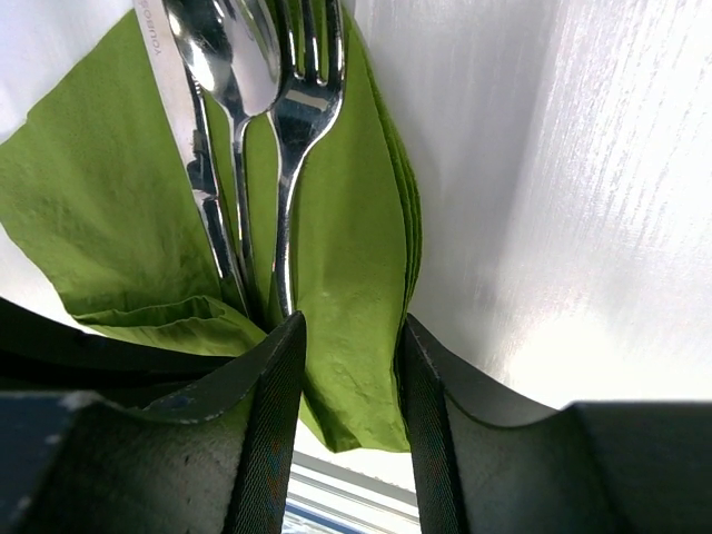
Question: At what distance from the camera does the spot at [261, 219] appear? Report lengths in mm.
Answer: 157 mm

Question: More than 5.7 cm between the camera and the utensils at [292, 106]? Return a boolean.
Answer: true

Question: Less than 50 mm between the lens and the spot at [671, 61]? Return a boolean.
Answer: false

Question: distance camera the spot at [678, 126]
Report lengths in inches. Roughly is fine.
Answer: 4 in

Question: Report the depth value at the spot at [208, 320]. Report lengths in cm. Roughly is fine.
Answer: 18 cm

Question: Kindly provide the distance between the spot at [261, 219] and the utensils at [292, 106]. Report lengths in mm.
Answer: 46 mm

